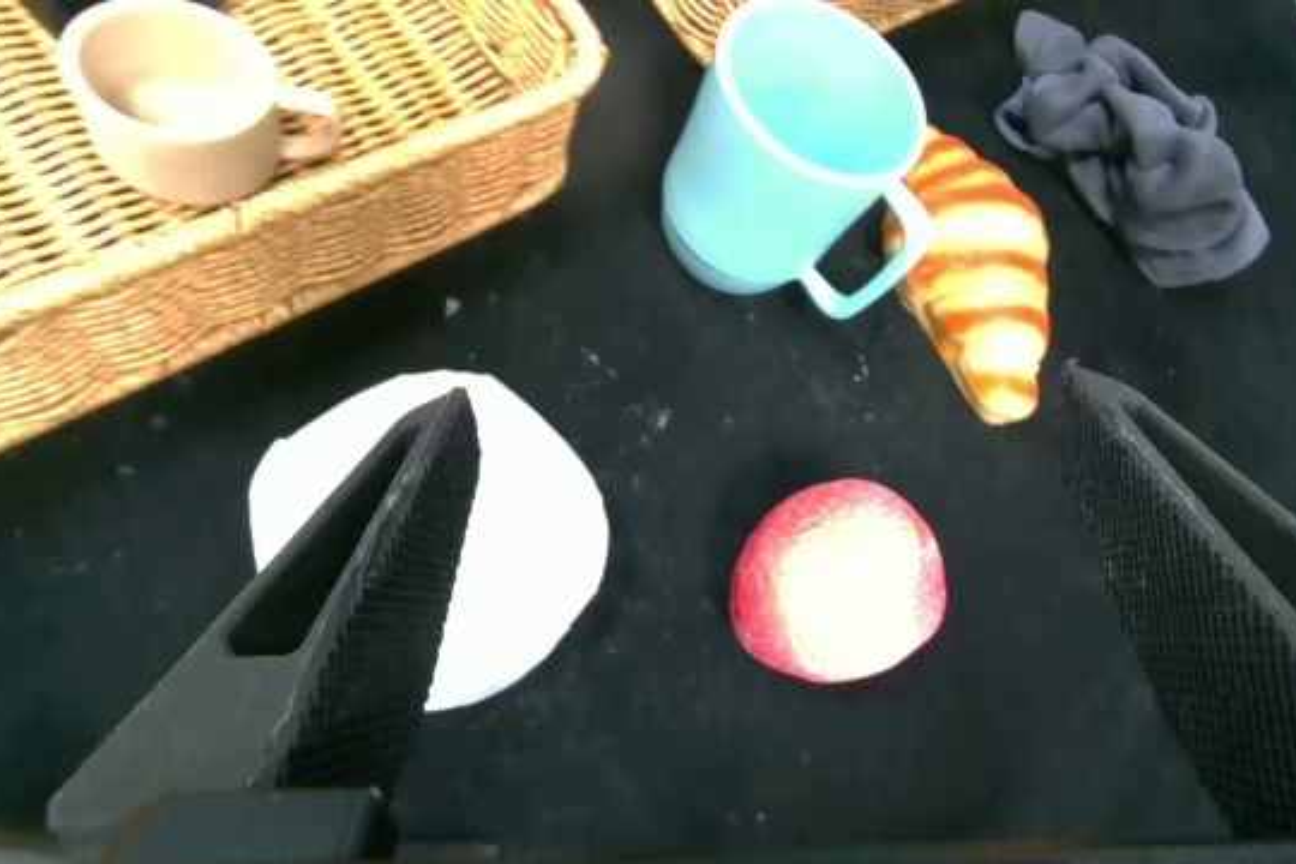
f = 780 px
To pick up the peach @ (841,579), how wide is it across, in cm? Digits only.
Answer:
7.2
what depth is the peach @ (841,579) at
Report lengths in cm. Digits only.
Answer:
24.1
